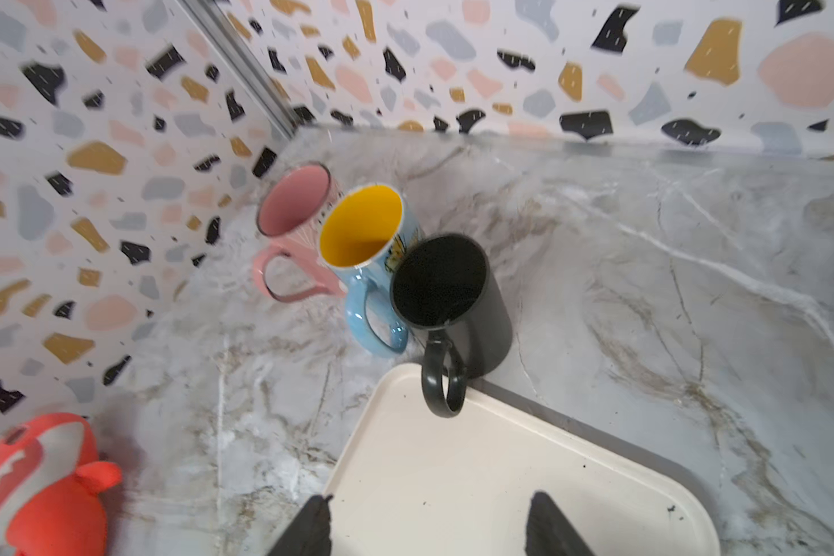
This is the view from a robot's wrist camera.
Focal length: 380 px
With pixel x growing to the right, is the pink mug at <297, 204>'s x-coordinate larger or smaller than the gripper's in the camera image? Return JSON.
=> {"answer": "smaller"}
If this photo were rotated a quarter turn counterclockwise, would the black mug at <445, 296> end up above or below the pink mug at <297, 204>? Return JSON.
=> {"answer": "above"}
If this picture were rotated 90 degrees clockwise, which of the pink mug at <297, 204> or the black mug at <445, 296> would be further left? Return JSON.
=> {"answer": "the black mug"}
